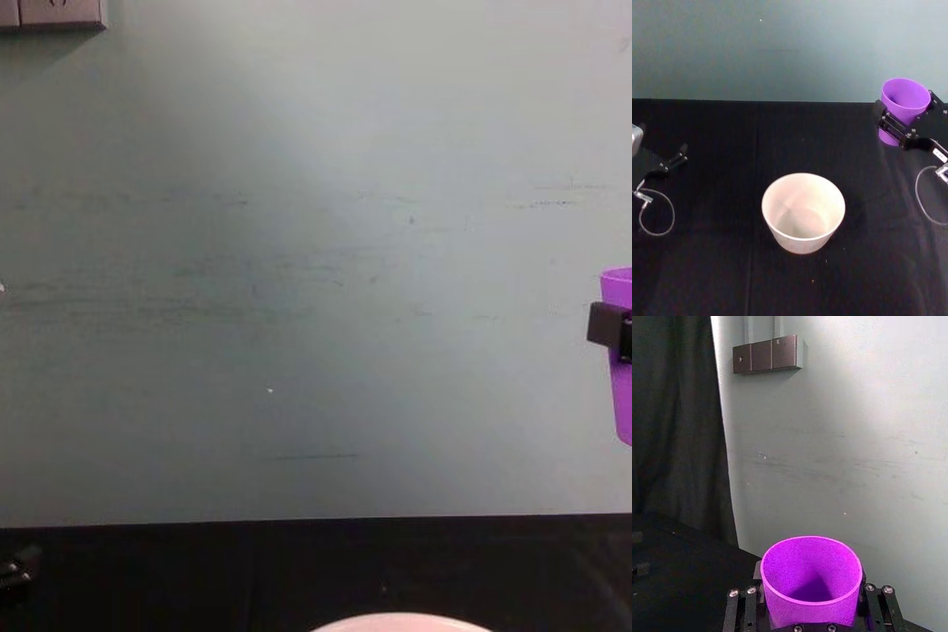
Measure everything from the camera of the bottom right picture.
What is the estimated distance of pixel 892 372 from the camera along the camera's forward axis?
64.0 centimetres

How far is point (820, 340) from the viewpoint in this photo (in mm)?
733

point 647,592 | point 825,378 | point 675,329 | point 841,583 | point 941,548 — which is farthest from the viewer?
point 675,329

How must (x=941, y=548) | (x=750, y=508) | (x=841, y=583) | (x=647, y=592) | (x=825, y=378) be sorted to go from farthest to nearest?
1. (x=750, y=508)
2. (x=825, y=378)
3. (x=941, y=548)
4. (x=647, y=592)
5. (x=841, y=583)

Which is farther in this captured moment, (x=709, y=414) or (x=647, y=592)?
(x=709, y=414)

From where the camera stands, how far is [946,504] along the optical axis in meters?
0.622

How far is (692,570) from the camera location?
561mm

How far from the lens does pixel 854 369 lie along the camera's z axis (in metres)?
0.691

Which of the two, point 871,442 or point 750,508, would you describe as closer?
point 871,442

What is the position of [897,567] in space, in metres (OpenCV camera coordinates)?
(0.303, 0.263, 0.726)

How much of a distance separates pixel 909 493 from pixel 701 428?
0.710 m

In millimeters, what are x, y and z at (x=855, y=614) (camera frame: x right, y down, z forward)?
(35, 75, 137)

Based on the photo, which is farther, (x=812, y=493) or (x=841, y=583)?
(x=812, y=493)

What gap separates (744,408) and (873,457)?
1.625 ft

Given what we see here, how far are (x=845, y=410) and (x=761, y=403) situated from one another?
0.307 meters

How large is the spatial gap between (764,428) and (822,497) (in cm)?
31.2

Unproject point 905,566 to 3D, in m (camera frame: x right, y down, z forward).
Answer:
(0.319, 0.256, 0.711)

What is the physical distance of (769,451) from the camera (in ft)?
2.970

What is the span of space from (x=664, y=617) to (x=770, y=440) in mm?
602

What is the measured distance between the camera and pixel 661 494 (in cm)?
91.0

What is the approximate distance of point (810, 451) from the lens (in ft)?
2.667

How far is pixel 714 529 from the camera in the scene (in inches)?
37.96

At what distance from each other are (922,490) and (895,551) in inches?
7.53
